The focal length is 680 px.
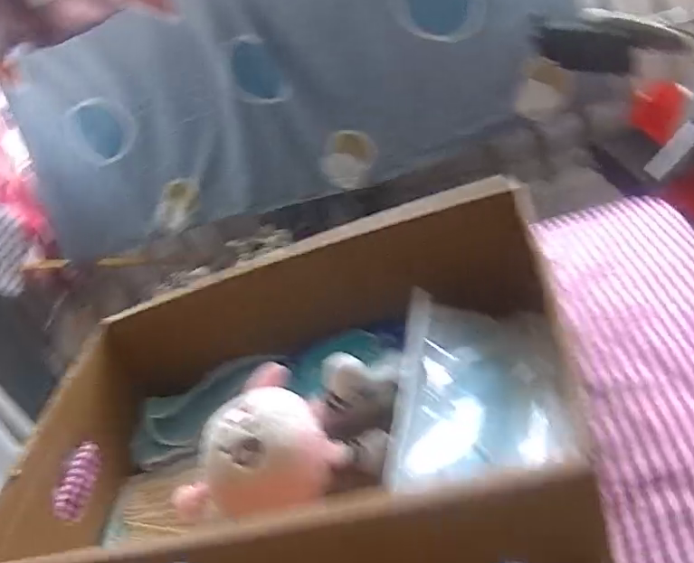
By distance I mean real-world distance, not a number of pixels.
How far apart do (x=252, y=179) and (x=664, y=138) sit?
1108 millimetres

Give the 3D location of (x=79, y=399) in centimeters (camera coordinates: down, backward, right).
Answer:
(8.6, -49.6, -20.9)

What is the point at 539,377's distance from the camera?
0.413m

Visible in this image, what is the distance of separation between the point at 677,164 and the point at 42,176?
1773 millimetres

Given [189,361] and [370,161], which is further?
[370,161]

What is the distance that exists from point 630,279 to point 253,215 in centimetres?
157.6

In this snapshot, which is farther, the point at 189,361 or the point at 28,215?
the point at 28,215

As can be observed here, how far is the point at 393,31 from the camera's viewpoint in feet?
5.391

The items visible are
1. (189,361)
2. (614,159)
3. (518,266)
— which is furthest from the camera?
(614,159)

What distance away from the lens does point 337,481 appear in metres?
0.406

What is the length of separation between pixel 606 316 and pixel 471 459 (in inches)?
6.98

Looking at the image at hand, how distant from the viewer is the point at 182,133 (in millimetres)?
1861

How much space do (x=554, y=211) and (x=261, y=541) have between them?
1498 mm

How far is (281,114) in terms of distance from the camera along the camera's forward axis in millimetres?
1794

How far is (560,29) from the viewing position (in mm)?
1180

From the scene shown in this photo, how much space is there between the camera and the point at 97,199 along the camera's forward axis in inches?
78.50

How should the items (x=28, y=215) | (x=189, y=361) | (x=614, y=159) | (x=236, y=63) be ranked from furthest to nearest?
(x=28, y=215) > (x=236, y=63) > (x=614, y=159) > (x=189, y=361)

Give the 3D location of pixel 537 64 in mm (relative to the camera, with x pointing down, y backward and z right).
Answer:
(-565, -1620, 473)

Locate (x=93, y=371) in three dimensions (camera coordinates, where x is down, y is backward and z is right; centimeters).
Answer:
(6.8, -51.9, -20.5)

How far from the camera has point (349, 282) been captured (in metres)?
0.494

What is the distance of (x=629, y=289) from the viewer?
19.20 inches

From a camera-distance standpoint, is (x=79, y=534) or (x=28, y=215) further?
(x=28, y=215)

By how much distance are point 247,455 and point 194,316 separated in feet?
0.565
